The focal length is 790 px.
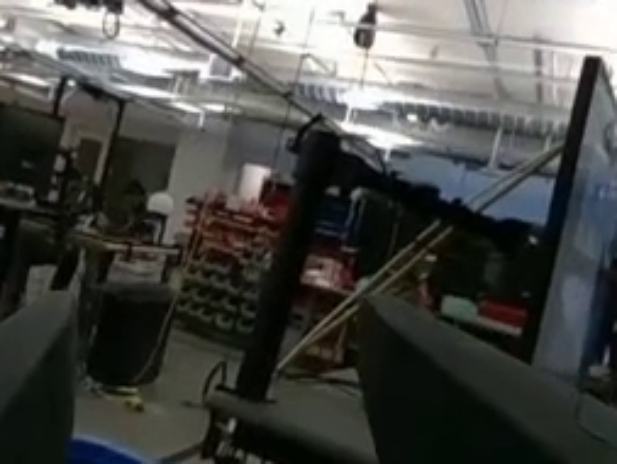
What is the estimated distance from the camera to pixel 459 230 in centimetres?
126.4

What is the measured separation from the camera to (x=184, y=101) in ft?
17.133

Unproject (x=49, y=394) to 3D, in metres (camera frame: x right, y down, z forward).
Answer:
(-0.028, 0.017, 0.082)

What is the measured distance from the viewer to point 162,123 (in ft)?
17.116

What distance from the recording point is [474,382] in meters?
0.083

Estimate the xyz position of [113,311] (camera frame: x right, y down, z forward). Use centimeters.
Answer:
(-95.9, 39.1, 379.9)

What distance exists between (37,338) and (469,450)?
46 mm

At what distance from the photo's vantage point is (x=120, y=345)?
3830 millimetres

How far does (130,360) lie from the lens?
3.854 m

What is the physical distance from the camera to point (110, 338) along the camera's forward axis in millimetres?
3803

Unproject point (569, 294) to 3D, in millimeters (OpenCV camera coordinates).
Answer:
(289, 69, 982)

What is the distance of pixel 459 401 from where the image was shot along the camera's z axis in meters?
0.083

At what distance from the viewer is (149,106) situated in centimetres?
521.4
